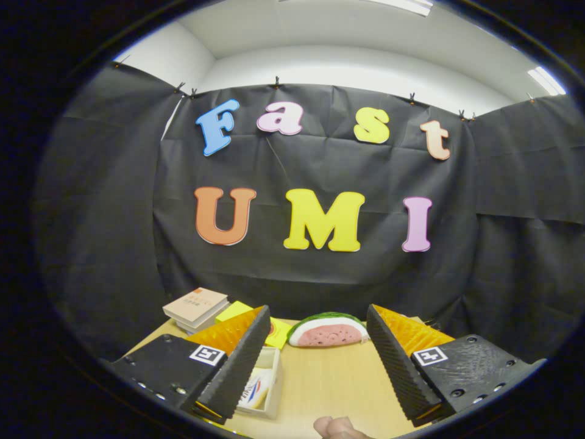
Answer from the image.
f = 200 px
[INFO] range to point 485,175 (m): 0.601
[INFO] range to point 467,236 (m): 0.687
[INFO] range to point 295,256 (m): 0.821
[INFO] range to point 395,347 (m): 0.072
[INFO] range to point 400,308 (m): 0.778
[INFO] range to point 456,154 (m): 0.701
